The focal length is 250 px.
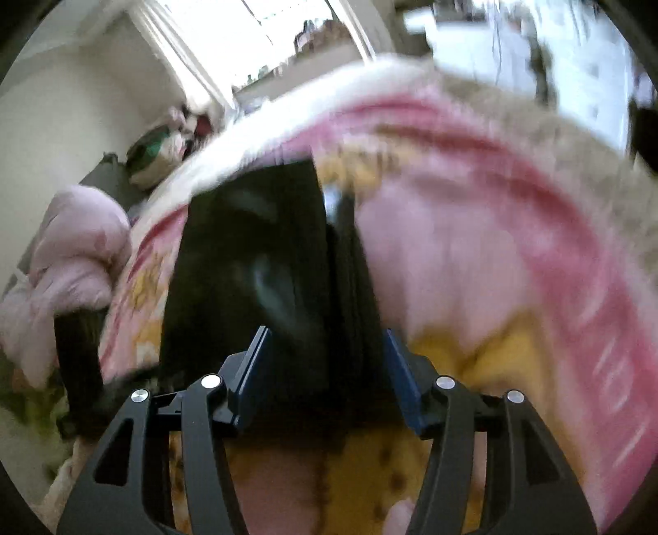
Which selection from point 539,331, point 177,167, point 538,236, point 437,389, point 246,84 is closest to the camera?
point 437,389

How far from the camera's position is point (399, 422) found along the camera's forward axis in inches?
5.96

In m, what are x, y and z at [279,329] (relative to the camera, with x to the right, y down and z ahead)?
(-0.034, 0.042, 0.174)

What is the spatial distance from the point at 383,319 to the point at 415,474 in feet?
0.42

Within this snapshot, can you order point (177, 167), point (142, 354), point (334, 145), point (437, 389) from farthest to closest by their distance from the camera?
point (177, 167), point (334, 145), point (142, 354), point (437, 389)

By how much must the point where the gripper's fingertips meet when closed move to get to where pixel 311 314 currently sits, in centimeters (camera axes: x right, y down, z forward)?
(-1.3, -0.5, 4.9)

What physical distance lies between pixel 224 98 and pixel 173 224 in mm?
2087

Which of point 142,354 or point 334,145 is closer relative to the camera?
point 142,354

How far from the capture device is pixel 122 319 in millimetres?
510

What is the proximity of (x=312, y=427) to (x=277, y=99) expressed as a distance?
9.207 feet

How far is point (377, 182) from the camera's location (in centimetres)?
32.5

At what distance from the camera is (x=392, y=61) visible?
97.4cm

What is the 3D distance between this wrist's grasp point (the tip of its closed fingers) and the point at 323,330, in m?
0.05

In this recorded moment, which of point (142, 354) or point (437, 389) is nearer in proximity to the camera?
point (437, 389)

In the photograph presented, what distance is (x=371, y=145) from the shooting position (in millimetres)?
399

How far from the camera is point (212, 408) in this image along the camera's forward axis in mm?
63

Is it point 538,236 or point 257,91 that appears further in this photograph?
point 257,91

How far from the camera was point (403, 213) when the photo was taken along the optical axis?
0.879ft

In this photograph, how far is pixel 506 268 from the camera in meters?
0.18

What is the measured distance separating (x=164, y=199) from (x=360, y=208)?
4.222 feet

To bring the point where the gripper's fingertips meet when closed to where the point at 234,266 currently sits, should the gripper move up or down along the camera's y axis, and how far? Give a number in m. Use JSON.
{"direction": "up", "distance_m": 0.040}

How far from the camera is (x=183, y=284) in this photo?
8.84 inches

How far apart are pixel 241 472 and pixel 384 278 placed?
23.7 cm

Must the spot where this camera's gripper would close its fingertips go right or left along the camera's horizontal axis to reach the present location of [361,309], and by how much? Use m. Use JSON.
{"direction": "right", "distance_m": 0.024}

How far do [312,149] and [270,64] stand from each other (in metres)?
2.44

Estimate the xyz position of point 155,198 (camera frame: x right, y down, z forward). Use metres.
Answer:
(-1.133, -0.468, 1.339)

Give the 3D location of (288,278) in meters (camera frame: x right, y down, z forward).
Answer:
(-0.030, 0.007, 0.193)
